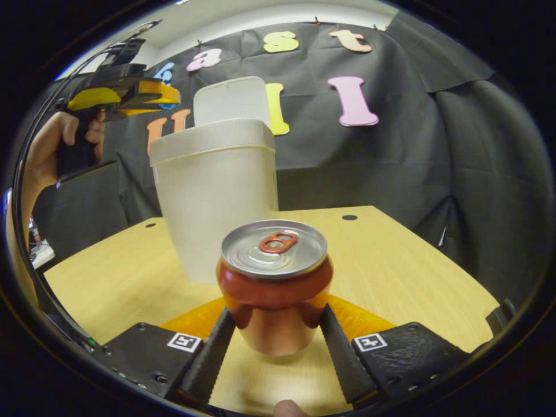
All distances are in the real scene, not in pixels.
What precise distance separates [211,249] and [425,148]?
88.6 cm

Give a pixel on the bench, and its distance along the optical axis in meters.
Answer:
(404, 260), 0.301 meters

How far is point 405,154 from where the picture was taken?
24.29 inches

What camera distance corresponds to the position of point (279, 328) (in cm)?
8.2

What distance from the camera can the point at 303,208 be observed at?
0.787 metres

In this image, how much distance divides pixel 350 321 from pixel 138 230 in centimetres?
89.4

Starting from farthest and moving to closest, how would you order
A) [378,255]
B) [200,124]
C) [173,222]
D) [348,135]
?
[348,135]
[200,124]
[378,255]
[173,222]

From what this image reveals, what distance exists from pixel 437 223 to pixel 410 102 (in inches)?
25.93

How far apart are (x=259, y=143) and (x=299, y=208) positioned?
0.558 m

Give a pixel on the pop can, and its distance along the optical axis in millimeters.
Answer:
(274, 284), 73 millimeters

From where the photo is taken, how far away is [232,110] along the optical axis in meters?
0.390

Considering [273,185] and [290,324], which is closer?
[290,324]

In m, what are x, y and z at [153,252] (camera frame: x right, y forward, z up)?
(-0.365, 0.439, -0.141)

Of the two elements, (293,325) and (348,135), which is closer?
(293,325)

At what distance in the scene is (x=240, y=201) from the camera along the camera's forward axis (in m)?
0.268

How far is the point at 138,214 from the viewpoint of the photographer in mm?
950

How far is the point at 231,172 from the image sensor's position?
253 millimetres

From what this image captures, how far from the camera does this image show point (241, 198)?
0.267 meters

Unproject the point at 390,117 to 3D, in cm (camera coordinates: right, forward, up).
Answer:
(47.0, 58.6, 44.2)
